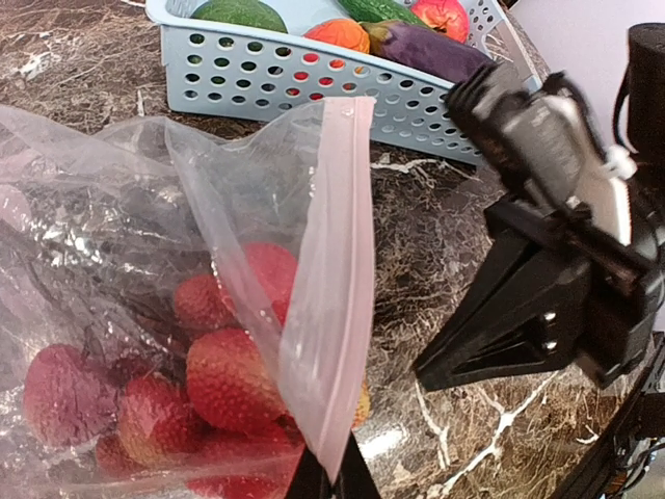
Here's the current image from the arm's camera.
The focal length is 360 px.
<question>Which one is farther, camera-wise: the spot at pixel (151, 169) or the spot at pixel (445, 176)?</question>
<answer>spot at pixel (445, 176)</answer>
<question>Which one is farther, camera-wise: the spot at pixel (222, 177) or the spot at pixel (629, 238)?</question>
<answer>spot at pixel (222, 177)</answer>
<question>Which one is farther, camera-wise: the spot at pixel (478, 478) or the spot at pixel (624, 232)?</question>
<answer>spot at pixel (478, 478)</answer>
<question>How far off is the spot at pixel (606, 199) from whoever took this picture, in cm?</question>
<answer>11.6</answer>
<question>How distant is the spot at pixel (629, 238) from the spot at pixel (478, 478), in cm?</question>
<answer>20.3</answer>
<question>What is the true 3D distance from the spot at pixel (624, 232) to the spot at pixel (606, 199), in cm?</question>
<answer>1.7</answer>
